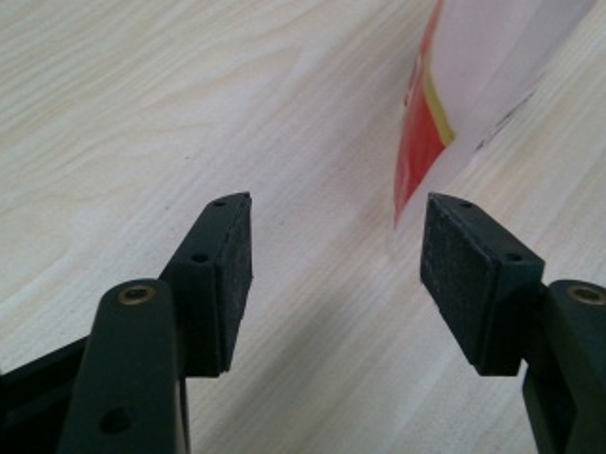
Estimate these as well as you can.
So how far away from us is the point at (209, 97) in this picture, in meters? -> Around 0.175 meters.
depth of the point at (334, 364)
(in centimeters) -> Around 13.4 centimeters.
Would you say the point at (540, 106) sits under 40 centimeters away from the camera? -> Yes.
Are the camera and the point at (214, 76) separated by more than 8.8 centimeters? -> Yes.
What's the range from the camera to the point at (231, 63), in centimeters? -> Around 18.4 centimeters.
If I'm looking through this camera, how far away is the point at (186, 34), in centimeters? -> Around 18.9 centimeters.
